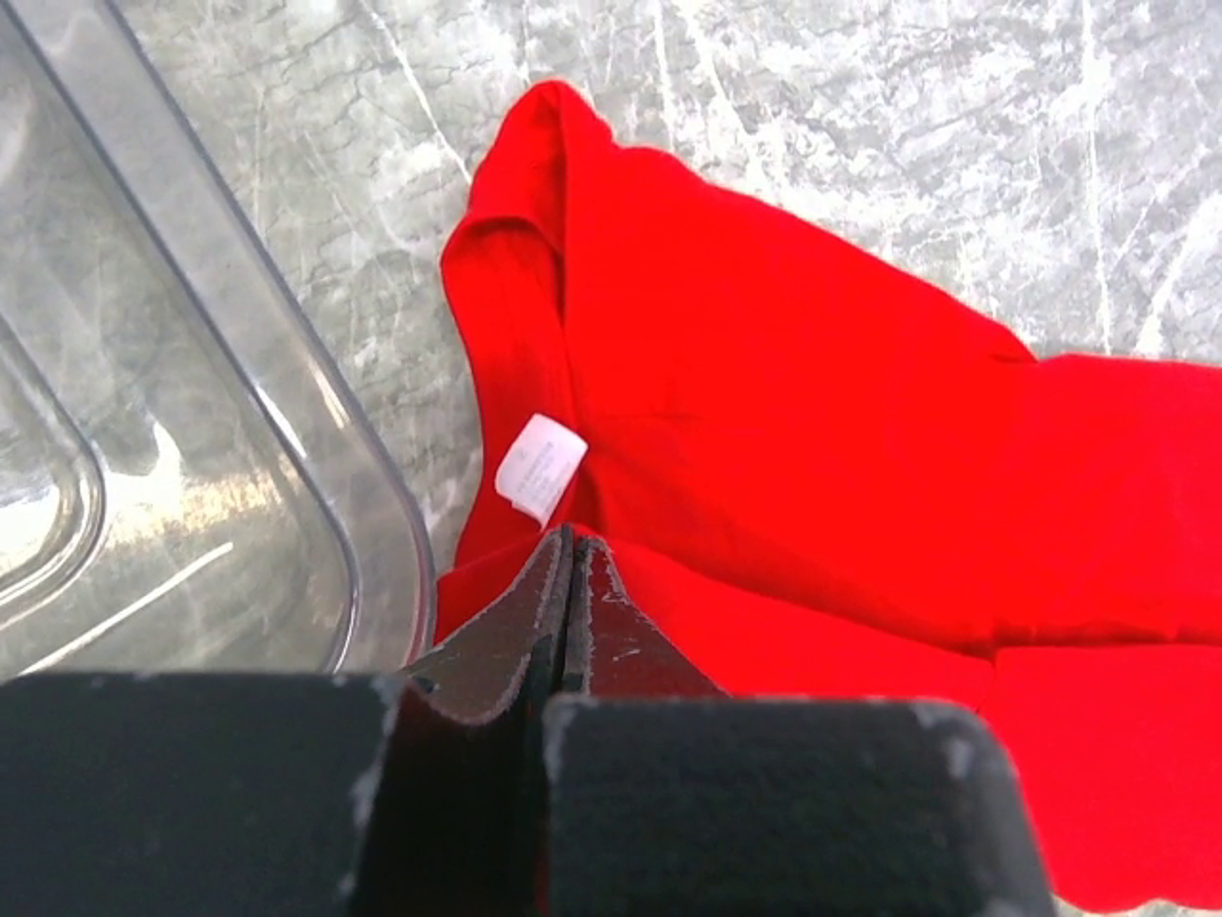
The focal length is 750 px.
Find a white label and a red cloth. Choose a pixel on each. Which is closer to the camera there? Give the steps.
White label: pixel (541, 463), depth ≈ 20.7 cm
Red cloth: pixel (850, 495), depth ≈ 26.0 cm
Comparison: 20.7 < 26.0
Closer: white label
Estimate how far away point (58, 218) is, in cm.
19.3
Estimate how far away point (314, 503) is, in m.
0.213
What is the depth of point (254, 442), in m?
0.208
